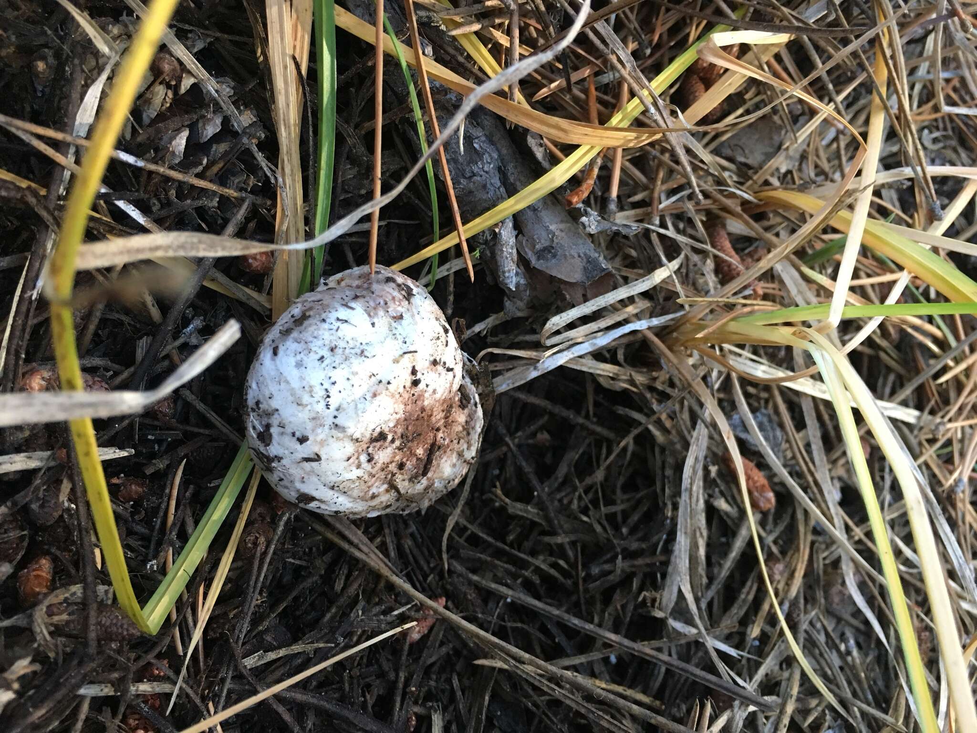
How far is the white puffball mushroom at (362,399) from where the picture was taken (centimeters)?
11.5
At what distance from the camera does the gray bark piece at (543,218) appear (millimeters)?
140
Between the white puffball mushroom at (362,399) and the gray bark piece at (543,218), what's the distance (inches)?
2.0
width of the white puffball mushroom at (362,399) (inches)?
1.5
